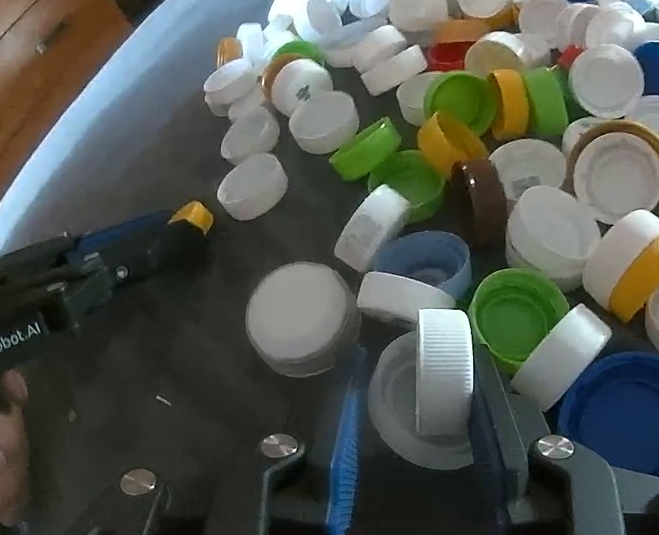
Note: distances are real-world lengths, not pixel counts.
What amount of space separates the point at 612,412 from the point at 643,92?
0.431 ft

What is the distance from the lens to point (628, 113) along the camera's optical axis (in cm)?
14.8

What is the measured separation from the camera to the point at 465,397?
0.098 m

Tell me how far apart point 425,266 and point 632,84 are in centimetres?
11.2

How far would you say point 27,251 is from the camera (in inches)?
7.74

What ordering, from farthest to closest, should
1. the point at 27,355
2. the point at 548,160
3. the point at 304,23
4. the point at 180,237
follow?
1. the point at 304,23
2. the point at 180,237
3. the point at 548,160
4. the point at 27,355

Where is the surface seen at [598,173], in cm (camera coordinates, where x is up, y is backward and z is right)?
(3.0, -13.0, 8.5)

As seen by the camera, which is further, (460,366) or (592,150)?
(592,150)

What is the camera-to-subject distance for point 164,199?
24.9cm

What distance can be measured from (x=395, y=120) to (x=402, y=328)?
104 mm

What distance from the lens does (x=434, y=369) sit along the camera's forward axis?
0.100 meters

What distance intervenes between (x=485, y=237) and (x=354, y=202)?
2.38 inches

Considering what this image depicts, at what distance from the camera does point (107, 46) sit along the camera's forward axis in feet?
3.047

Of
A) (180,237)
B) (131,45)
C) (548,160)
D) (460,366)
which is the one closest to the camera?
(460,366)

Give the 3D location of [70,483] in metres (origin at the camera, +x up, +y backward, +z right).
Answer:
(-0.097, -0.172, -0.121)

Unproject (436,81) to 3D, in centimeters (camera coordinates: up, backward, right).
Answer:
(7.5, -17.5, 4.2)

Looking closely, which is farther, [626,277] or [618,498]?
[626,277]

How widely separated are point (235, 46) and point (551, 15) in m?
0.194

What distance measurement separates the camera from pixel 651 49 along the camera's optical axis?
0.143m

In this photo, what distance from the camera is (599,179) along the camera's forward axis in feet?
0.424

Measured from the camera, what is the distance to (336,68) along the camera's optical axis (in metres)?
0.235

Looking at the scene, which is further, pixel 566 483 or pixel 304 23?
pixel 304 23

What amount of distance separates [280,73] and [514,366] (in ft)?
0.568
